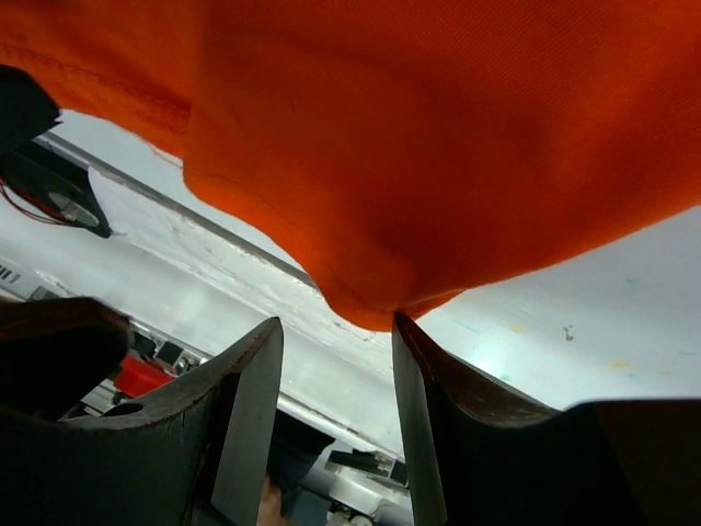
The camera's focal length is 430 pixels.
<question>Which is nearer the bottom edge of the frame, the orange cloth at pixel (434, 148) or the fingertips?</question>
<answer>The fingertips are nearer the bottom of the frame than the orange cloth at pixel (434, 148).</answer>
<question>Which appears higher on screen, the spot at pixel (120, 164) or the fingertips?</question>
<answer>In the shot, the spot at pixel (120, 164) appears higher than the fingertips.</answer>
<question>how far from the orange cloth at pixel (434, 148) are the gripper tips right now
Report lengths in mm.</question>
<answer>I'd put it at 74 millimeters.</answer>
